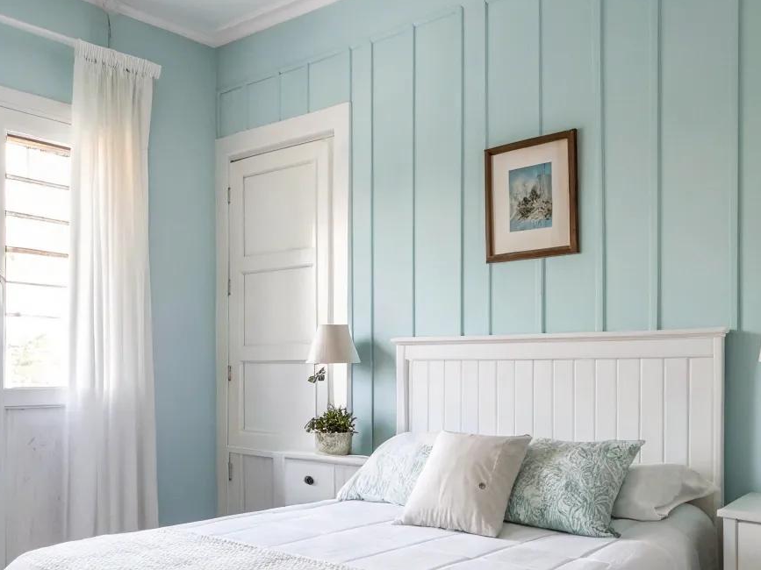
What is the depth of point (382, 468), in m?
3.06
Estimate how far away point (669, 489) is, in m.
2.53
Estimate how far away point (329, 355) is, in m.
3.56
